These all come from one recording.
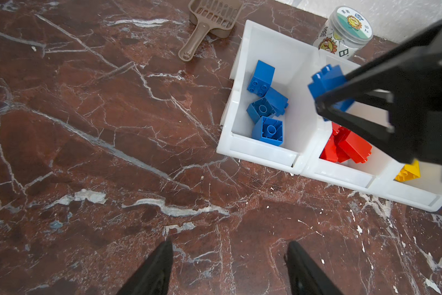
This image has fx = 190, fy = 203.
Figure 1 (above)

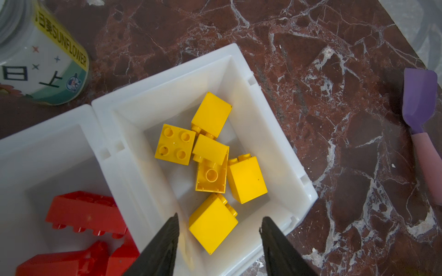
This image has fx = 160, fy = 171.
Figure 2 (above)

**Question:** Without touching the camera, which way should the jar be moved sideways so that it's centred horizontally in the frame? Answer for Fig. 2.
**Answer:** right

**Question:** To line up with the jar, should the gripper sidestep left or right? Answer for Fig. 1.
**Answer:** right

